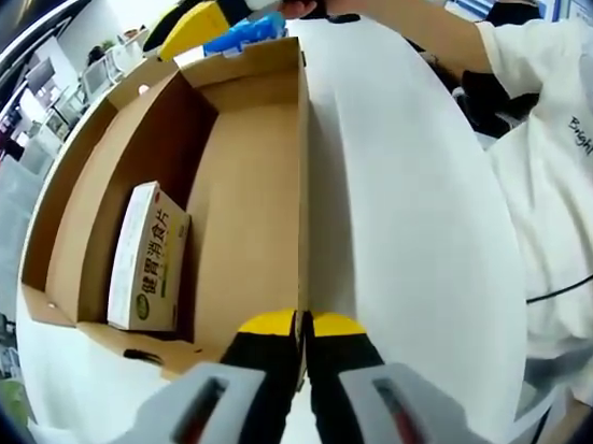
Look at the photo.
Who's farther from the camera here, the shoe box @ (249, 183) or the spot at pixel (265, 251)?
The shoe box @ (249, 183).
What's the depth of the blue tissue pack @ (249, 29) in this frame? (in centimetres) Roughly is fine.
About 20 centimetres.
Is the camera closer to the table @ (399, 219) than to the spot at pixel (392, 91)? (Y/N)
Y.
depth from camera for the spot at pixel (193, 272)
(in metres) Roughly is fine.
About 0.19 metres.
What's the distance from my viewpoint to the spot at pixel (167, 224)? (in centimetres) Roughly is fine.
About 17 centimetres.
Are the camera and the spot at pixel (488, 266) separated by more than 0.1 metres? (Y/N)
Y.
